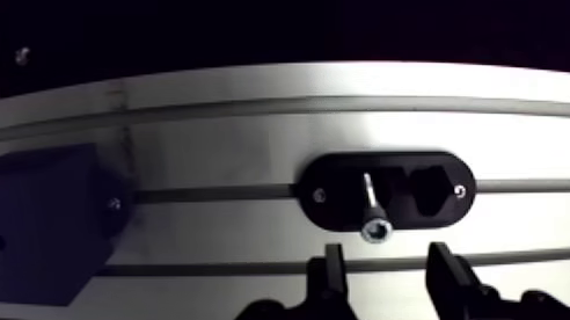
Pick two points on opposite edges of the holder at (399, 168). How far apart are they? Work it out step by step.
Actual size ≈ 10.7 cm
Opposite edges: (294, 193), (476, 189)
Apparent size = sqrt((476 - 294)^2 + (193 - 189)^2) = 182 px
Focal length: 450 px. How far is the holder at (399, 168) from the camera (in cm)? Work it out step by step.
Distance = focal length * actual size / apparent size = 450 * 10.7 / 182 = 26.5 cm
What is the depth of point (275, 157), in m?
0.254
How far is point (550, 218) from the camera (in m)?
0.267
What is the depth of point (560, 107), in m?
0.248
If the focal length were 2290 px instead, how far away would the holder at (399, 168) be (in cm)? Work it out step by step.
Distance = focal length * actual size / apparent size = 2290 * 10.7 / 182 = 134.6 cm
